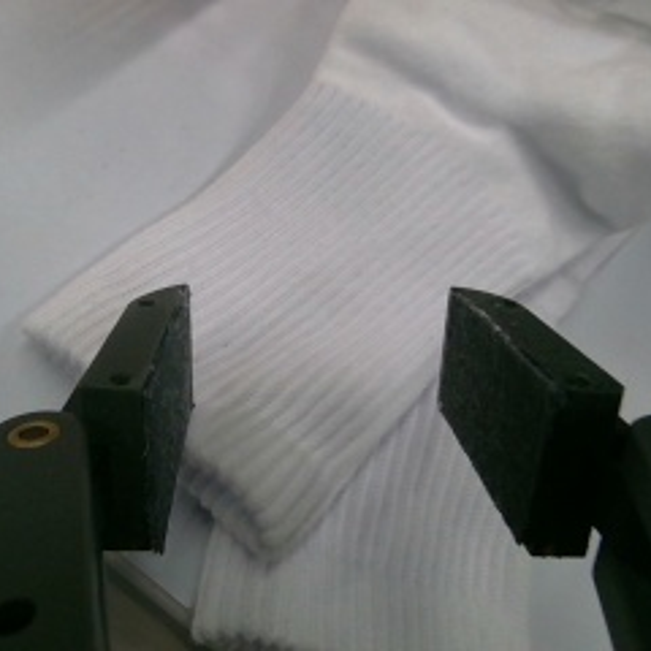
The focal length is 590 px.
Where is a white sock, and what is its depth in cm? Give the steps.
Pixel: (495, 128)
Edge pixels: (316, 80), (515, 291)
Span in the image = sqrt((515 - 316)^2 + (291 - 80)^2) = 290 px
True span: about 8.1 cm
Distance = focal length * true span / span in the image = 590 * 8.1 / 290 = 16.5 cm
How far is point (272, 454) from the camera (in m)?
0.108
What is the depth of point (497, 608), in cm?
12.3
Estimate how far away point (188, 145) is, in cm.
15.4
